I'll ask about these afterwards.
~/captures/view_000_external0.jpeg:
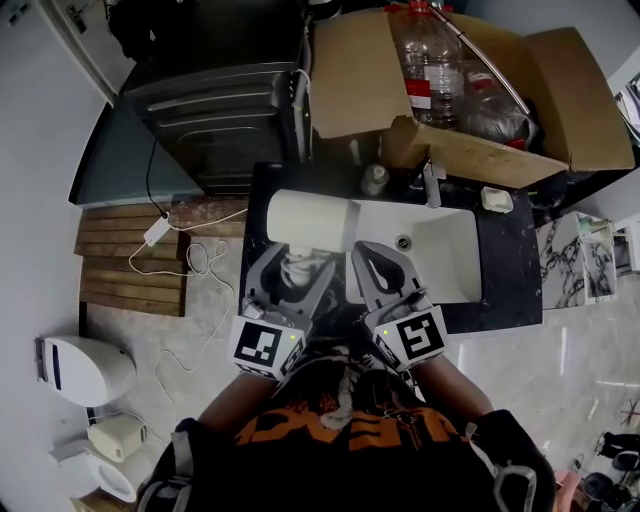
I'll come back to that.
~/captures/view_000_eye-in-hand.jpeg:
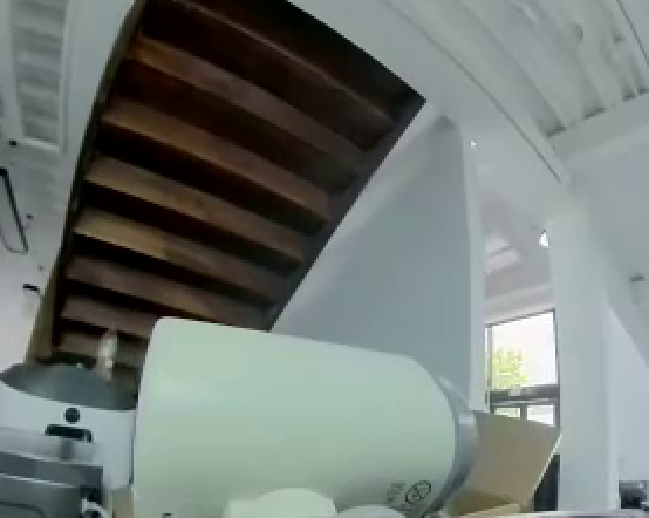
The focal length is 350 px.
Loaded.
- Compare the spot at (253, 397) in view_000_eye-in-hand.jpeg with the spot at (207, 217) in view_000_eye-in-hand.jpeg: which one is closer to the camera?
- The spot at (253, 397) in view_000_eye-in-hand.jpeg.
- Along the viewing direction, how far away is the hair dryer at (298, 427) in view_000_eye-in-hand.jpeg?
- 0.09 meters.
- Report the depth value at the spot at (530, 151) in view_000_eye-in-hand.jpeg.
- 1.62 meters.
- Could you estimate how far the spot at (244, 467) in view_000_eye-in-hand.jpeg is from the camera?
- 0.08 meters.
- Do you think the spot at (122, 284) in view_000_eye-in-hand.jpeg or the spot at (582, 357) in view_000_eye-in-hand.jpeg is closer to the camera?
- The spot at (582, 357) in view_000_eye-in-hand.jpeg.
